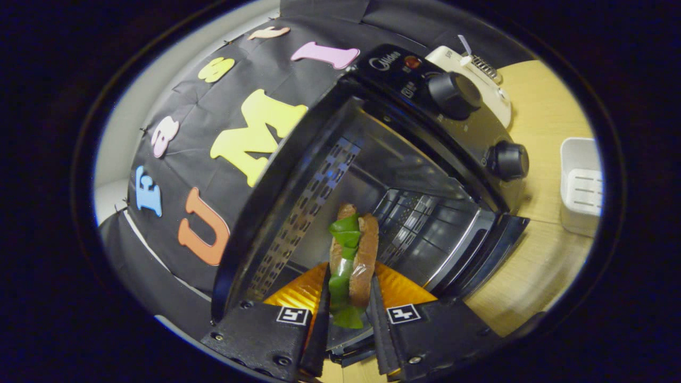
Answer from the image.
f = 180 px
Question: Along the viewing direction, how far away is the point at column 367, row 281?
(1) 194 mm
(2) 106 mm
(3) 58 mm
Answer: (2) 106 mm

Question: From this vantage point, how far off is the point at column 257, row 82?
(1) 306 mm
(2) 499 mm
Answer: (2) 499 mm

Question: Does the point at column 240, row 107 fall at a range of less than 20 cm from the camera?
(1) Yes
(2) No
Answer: (2) No

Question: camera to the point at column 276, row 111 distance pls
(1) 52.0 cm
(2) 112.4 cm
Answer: (1) 52.0 cm

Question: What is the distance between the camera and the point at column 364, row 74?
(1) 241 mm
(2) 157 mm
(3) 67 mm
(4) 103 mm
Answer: (3) 67 mm

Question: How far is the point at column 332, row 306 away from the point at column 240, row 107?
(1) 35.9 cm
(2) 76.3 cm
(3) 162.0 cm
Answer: (2) 76.3 cm

